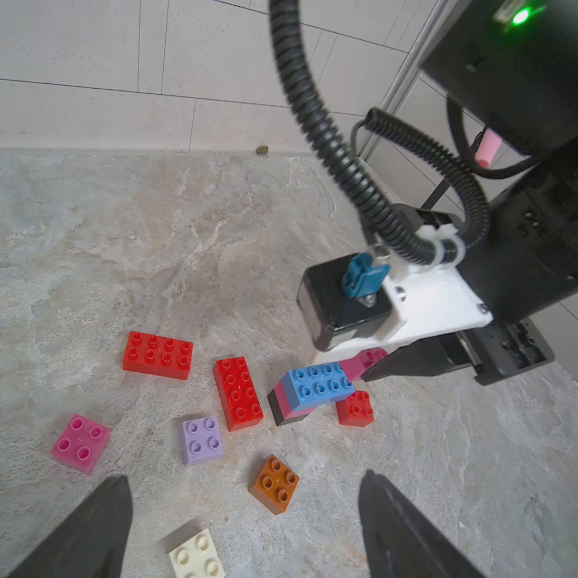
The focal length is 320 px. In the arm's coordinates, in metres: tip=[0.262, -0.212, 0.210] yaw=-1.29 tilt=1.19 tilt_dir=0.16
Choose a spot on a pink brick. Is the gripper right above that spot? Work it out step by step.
Pink brick: pixel (82, 442)
Where the gripper would land: (171, 551)
Offset right in the image: about -0.077 m
Offset up in the image: about 0.062 m
Image right, in the arm's axes = (cos(yaw), sin(yaw)) = (cos(-1.29), sin(-1.29)) = (0.277, -0.961)
Image up, in the arm's axes = (-sin(yaw), cos(yaw)) = (0.961, 0.277)
Move = offset right * image right + offset up * image up = -0.077 * (0.277, -0.961) + 0.062 * (0.961, 0.277) = (0.038, 0.091) m
Goal = tip + move = (0.262, -0.212) + (0.038, 0.091) = (0.300, -0.121) m
Length of the move = sqrt(0.038^2 + 0.091^2) = 0.099 m
Lined up (within 0.02 m)? 0.099 >= 0.02, so no
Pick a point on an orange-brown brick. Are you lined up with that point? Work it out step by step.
Orange-brown brick: pixel (274, 486)
Where the gripper would land: (171, 551)
Offset right in the image: about 0.080 m
Offset up in the image: about 0.043 m
Image right, in the arm's axes = (cos(yaw), sin(yaw)) = (cos(-1.29), sin(-1.29)) = (0.277, -0.961)
Image up, in the arm's axes = (-sin(yaw), cos(yaw)) = (0.961, 0.277)
Move = offset right * image right + offset up * image up = 0.080 * (0.277, -0.961) + 0.043 * (0.961, 0.277) = (0.063, -0.065) m
Goal = tip + move = (0.262, -0.212) + (0.063, -0.065) = (0.325, -0.277) m
Length of the move = sqrt(0.063^2 + (-0.065)^2) = 0.091 m
Lined up (within 0.02 m)? 0.091 >= 0.02, so no
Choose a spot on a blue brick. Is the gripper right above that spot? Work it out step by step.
Blue brick: pixel (316, 386)
Where the gripper would land: (171, 551)
Offset right in the image: about 0.107 m
Offset up in the image: about 0.111 m
Image right, in the arm's axes = (cos(yaw), sin(yaw)) = (cos(-1.29), sin(-1.29)) = (0.277, -0.961)
Image up, in the arm's axes = (-sin(yaw), cos(yaw)) = (0.961, 0.277)
Move = offset right * image right + offset up * image up = 0.107 * (0.277, -0.961) + 0.111 * (0.961, 0.277) = (0.136, -0.072) m
Goal = tip + move = (0.262, -0.212) + (0.136, -0.072) = (0.398, -0.284) m
Length of the move = sqrt(0.136^2 + (-0.072)^2) = 0.154 m
Lined up (within 0.02 m)? 0.154 >= 0.02, so no
